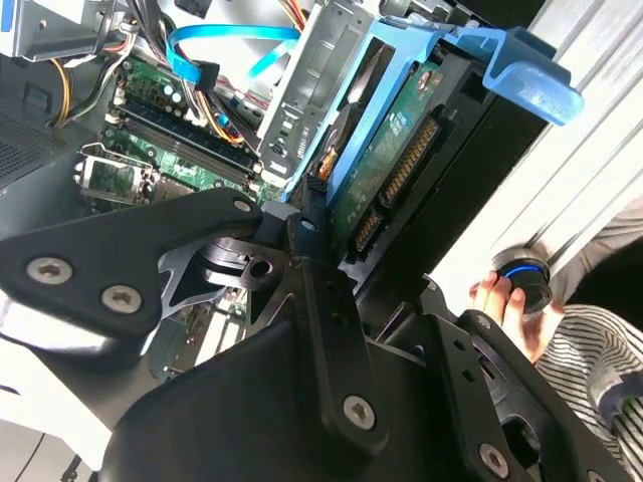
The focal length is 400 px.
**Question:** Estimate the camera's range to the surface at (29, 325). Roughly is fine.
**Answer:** 6 cm

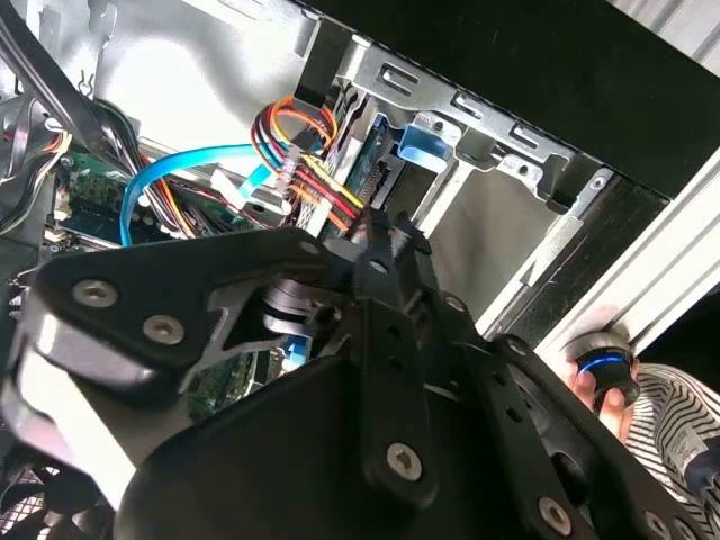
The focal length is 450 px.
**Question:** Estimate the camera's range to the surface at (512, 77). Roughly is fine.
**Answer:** 13 cm

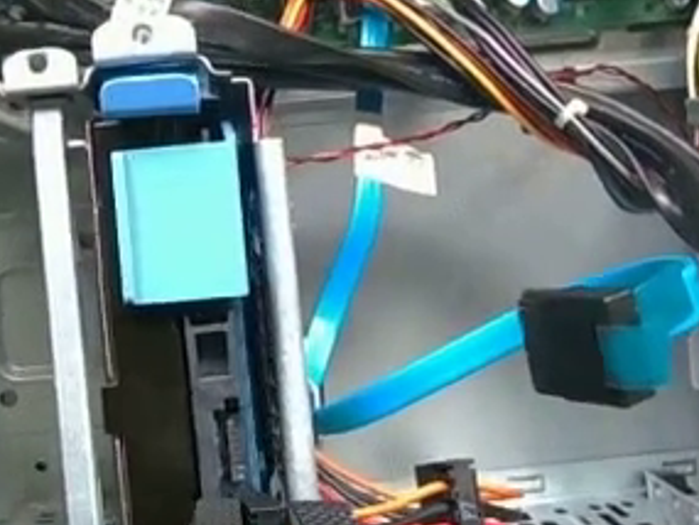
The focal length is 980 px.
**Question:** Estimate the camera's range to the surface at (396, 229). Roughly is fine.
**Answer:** 33 cm

